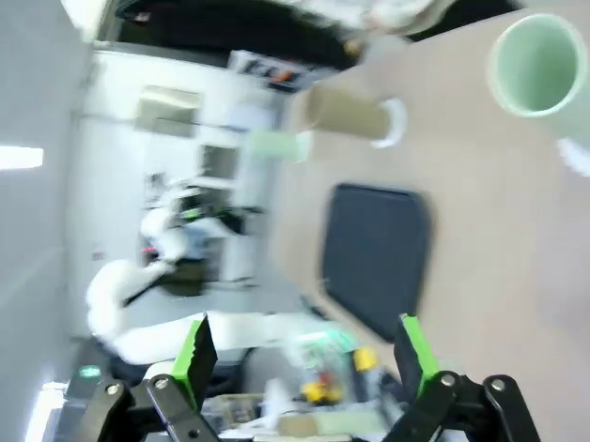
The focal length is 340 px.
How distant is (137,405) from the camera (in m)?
0.085

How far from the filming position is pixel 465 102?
437 millimetres

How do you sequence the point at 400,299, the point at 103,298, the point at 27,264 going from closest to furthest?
the point at 400,299 < the point at 103,298 < the point at 27,264

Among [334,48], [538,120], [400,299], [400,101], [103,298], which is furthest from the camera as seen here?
[334,48]

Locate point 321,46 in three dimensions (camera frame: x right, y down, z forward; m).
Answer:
(0.191, -1.278, 2.265)

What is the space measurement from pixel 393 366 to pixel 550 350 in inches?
11.65

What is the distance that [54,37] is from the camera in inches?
86.83

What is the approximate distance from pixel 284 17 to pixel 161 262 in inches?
71.99

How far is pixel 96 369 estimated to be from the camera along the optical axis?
404.6 cm

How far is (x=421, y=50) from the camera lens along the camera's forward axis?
1.743ft

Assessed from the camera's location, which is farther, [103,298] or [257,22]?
[257,22]

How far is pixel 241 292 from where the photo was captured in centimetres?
445.6

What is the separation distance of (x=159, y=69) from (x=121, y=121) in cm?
78.6

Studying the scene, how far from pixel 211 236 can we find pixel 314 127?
394.6 cm

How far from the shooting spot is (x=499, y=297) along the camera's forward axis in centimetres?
36.1

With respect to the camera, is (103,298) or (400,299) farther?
(103,298)

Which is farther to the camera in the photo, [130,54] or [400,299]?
[130,54]

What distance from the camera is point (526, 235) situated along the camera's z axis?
335mm

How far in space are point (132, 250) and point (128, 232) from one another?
239 millimetres

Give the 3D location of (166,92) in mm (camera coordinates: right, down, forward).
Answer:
(-1579, -1590, 3799)

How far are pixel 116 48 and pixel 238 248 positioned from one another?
309.1 centimetres

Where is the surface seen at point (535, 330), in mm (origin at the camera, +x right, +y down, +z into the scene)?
(272, 122, 303)

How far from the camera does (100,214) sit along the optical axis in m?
3.816
